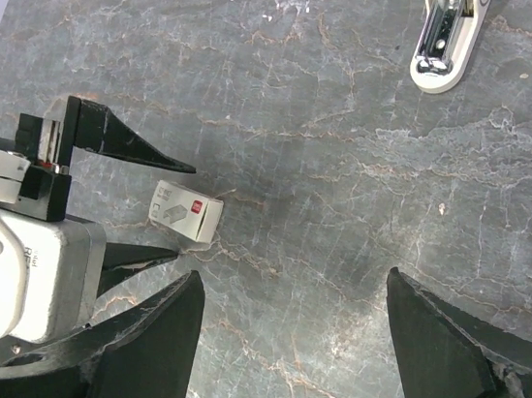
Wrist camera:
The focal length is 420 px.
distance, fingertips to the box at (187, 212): 161 mm
